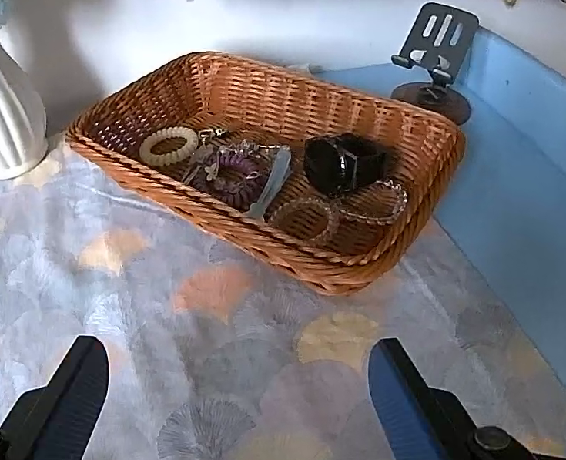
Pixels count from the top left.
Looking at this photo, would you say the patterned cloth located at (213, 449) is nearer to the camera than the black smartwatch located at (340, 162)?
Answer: yes
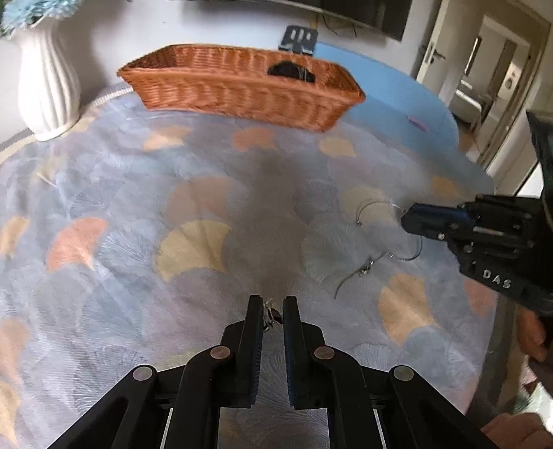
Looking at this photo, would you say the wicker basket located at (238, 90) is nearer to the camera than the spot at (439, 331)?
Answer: no
